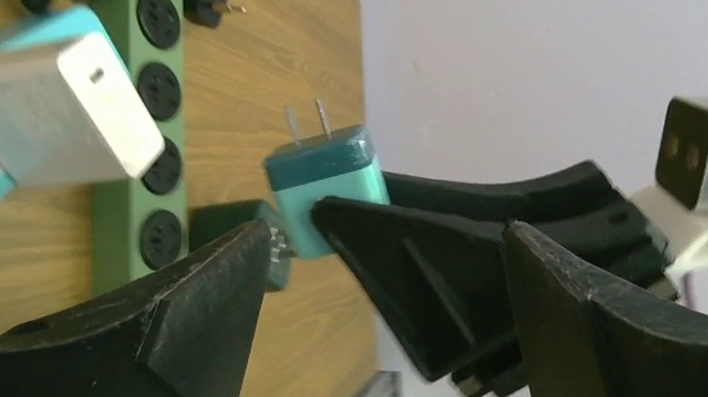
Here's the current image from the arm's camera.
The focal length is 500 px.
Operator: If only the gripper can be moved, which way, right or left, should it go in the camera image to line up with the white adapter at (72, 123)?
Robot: left
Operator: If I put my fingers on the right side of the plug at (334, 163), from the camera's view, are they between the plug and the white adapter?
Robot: no
